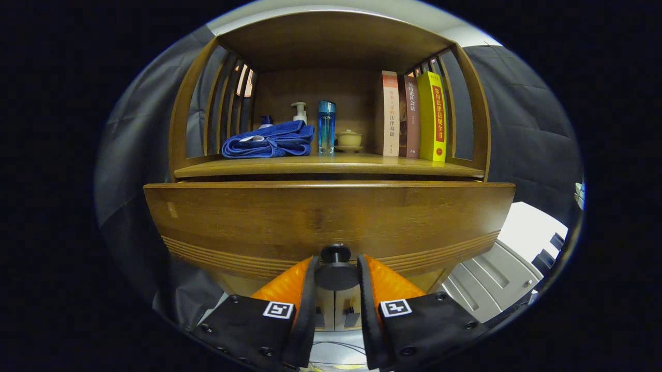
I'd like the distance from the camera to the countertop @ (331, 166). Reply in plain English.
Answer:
19.9 cm from the camera.
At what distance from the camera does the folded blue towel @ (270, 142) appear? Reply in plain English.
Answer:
Maybe 27.3 cm.
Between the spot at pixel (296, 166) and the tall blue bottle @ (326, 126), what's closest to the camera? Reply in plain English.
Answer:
I'd say the spot at pixel (296, 166).
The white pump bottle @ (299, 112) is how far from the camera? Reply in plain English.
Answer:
Its depth is about 45.5 cm.
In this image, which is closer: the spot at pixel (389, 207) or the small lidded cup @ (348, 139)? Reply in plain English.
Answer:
the spot at pixel (389, 207)
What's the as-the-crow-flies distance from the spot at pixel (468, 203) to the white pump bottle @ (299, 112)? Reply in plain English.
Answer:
50.1 cm or so.
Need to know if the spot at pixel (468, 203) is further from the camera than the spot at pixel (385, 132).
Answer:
no
